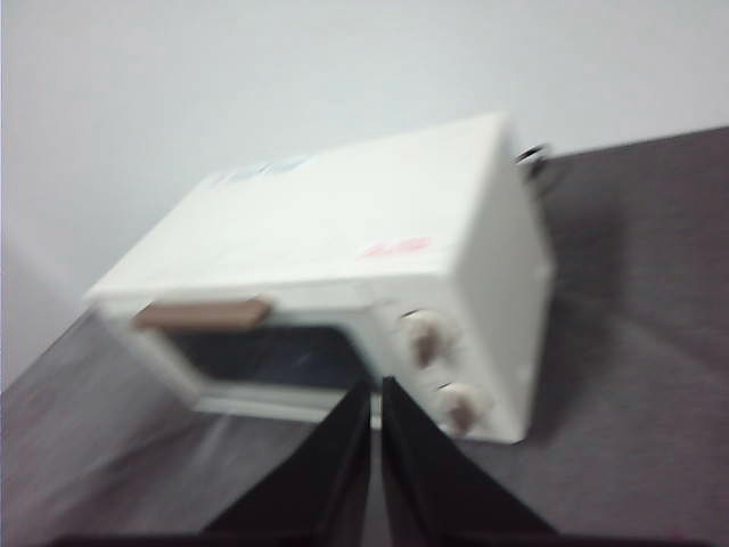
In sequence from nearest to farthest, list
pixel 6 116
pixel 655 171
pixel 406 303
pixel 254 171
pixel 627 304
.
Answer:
pixel 406 303 → pixel 627 304 → pixel 254 171 → pixel 655 171 → pixel 6 116

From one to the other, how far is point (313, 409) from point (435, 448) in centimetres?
42.6

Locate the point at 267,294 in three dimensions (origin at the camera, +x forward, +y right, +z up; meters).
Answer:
(0.372, -0.077, -0.016)

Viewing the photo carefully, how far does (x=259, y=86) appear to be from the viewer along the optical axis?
0.791m

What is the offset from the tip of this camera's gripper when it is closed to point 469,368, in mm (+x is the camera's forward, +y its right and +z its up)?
(222, 64, -35)

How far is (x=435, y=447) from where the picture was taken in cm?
8.8

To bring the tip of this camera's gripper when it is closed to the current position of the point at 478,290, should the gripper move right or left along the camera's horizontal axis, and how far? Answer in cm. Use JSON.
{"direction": "right", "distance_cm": 6.7}

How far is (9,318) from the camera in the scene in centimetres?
130.8

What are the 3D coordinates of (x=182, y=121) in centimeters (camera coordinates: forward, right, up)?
(87.5, -32.4, 25.6)

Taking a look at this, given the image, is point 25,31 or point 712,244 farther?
point 25,31

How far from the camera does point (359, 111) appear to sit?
779 millimetres

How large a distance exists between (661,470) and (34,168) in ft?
3.907

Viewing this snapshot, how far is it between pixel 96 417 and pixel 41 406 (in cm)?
14.4

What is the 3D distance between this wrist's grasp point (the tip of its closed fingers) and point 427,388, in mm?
264

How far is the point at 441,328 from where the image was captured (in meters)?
0.326

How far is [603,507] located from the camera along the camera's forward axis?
361mm

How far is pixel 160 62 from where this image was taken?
0.801 metres

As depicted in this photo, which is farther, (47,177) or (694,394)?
(47,177)

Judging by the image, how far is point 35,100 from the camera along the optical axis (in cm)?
92.1

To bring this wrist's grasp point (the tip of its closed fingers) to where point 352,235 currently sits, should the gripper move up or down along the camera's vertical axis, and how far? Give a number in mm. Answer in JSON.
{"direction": "up", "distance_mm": 56}

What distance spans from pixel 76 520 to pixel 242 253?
14.71 inches

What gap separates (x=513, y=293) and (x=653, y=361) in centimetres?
14.4

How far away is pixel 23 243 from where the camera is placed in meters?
1.272

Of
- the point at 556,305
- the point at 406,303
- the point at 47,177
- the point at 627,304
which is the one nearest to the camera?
the point at 406,303

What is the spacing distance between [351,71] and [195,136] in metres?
0.321

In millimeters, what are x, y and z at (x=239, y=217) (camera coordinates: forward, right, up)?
(474, -124, 51)
